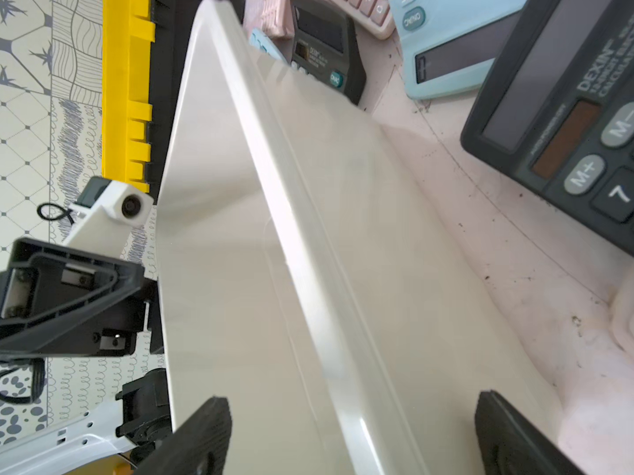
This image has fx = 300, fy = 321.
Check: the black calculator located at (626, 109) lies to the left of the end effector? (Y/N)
N
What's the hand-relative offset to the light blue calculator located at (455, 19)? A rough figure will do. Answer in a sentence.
You'd move 65 mm right, 121 mm up and 165 mm forward.
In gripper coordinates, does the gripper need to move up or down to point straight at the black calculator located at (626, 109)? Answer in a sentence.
In the end effector's frame, pointing straight at the black calculator located at (626, 109) requires the gripper to move up.
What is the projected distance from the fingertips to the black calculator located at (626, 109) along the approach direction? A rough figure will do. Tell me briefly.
About 67 mm.
